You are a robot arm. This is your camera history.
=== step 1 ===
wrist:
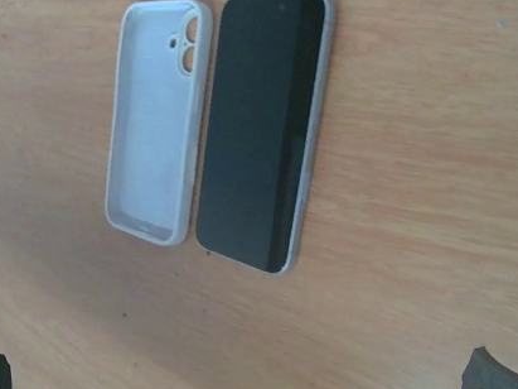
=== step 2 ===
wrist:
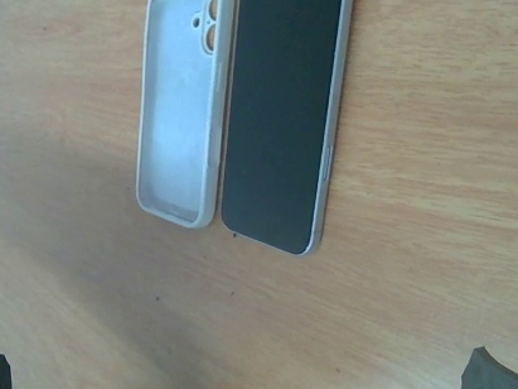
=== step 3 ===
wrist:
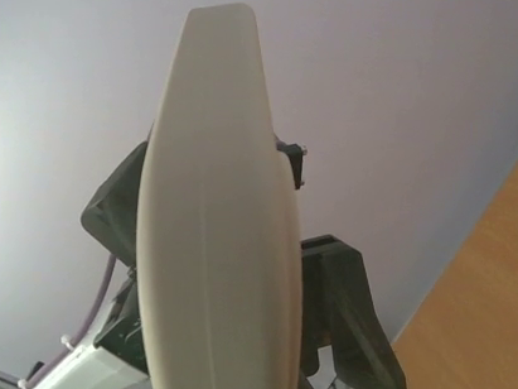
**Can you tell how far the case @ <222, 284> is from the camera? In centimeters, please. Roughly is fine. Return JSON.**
{"value_cm": 5}

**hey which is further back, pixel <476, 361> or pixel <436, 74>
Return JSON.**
{"value": "pixel <436, 74>"}

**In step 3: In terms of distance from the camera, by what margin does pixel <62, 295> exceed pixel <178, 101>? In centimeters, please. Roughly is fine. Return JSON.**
{"value_cm": 71}

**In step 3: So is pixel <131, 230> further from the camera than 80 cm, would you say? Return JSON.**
{"value": false}

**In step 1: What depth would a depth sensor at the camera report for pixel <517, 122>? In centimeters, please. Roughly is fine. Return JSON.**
{"value_cm": 21}

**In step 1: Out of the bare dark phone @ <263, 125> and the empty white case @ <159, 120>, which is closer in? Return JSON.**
{"value": "bare dark phone"}

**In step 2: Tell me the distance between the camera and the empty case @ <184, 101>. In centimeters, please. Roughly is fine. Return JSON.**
{"value_cm": 32}

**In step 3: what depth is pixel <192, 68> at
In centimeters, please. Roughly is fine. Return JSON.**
{"value_cm": 7}

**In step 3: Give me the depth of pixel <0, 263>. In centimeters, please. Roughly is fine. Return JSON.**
{"value_cm": 76}

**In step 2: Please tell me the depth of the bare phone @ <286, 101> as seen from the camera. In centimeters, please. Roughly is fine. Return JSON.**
{"value_cm": 26}

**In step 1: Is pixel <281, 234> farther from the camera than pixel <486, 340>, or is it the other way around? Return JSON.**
{"value": "pixel <281, 234>"}

